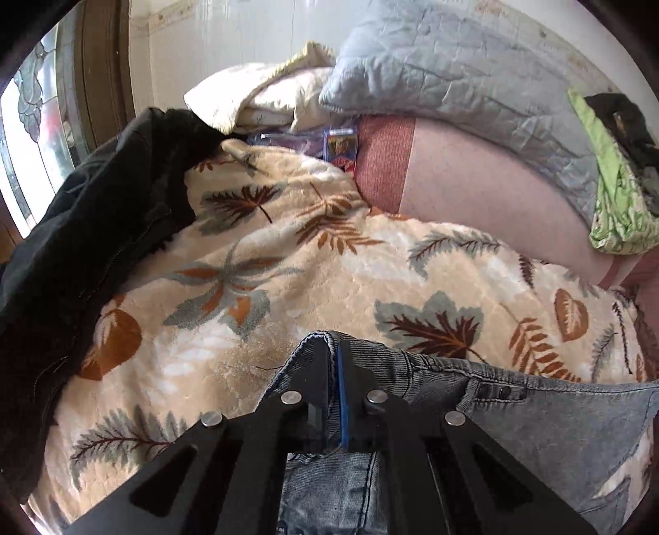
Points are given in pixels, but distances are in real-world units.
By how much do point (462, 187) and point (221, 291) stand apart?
418 millimetres

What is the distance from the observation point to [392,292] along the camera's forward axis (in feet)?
0.993

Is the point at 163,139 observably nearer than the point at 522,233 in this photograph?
Yes

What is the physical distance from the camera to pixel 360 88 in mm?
323

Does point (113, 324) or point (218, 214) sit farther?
point (218, 214)

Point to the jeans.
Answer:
(536, 416)

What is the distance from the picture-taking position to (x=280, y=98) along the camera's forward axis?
1.143 feet

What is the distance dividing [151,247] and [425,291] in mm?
365

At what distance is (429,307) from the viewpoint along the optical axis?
0.958 ft

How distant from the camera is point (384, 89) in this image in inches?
12.37

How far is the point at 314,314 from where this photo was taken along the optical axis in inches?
10.60

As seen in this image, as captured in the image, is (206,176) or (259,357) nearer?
(259,357)

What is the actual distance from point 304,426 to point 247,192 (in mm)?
374

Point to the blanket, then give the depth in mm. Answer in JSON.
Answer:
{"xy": [329, 289], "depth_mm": 295}

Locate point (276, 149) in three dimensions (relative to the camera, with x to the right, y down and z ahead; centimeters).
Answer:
(-9.4, -24.5, 41.1)

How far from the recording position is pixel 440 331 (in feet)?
0.887

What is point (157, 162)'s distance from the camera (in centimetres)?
28.7

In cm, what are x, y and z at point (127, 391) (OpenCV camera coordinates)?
(-19.1, 10.3, 16.8)

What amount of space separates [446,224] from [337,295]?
27.4cm
